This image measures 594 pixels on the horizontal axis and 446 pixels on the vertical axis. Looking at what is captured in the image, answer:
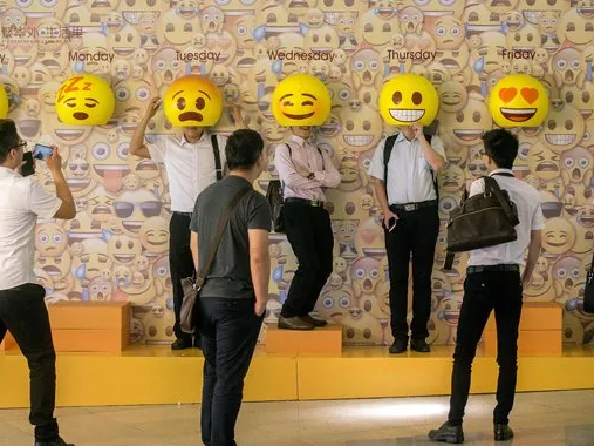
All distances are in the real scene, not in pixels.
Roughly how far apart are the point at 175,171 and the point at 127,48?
108cm

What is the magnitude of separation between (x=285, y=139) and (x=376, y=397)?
209 centimetres

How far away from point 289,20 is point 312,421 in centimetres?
314

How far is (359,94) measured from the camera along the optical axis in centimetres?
872

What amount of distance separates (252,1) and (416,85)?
4.76 feet

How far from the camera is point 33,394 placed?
19.9 ft

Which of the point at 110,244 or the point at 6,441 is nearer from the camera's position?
the point at 6,441

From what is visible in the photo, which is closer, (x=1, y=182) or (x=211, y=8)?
(x=1, y=182)

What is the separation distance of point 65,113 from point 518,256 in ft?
12.0

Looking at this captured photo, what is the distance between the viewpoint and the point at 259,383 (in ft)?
26.3

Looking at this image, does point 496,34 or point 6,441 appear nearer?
point 6,441

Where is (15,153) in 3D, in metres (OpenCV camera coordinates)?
(-1.48, -0.37, 5.98)

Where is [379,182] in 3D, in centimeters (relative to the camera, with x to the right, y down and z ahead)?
(61, -30, 843)

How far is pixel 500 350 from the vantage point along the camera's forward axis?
6436 mm

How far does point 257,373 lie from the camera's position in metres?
8.02

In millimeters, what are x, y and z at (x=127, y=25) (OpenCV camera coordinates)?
(-1292, -1502, 8647)

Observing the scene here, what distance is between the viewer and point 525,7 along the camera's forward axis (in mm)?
8733

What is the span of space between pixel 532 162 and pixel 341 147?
1.49 meters

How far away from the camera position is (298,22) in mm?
8672

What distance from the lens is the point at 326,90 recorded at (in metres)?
8.30

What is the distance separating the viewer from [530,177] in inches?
346
